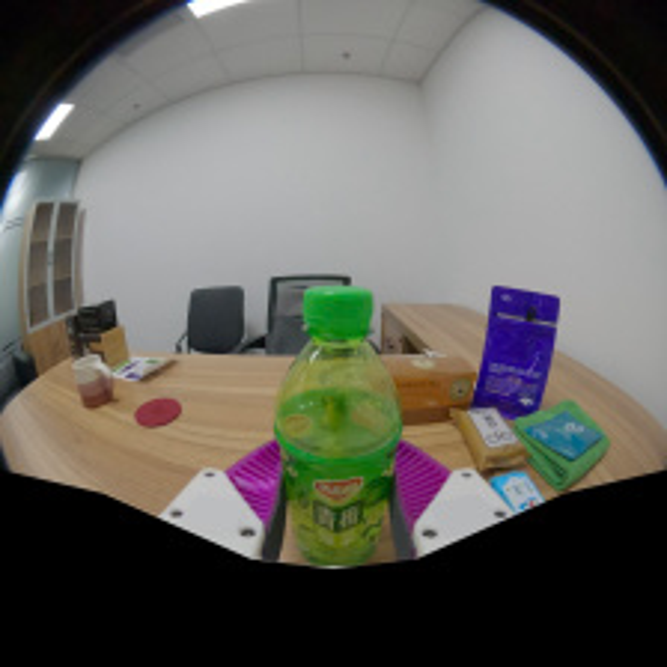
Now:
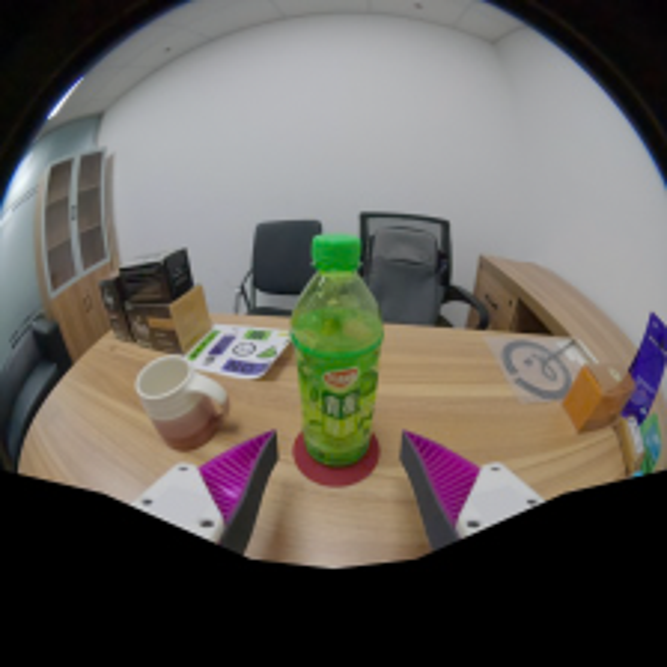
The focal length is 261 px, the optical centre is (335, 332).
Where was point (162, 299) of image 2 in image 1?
[98, 330]
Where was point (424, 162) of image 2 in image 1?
[334, 226]
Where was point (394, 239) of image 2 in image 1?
[294, 298]
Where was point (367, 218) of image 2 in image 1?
[277, 282]
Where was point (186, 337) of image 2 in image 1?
[110, 358]
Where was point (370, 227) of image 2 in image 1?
[278, 290]
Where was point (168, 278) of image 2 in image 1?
[101, 316]
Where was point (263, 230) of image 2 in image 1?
[196, 296]
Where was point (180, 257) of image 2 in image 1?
[110, 304]
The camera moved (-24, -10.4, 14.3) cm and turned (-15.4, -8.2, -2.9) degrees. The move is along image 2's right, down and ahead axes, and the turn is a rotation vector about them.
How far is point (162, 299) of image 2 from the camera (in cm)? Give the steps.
Match in image 1: (98, 330)
Lens distortion: too large to triangulate
Depth by eye ≈ 34.3 cm
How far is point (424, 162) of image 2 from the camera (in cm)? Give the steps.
Match in image 1: (334, 226)
Lens distortion: too large to triangulate
Depth by eye ≈ 111.1 cm
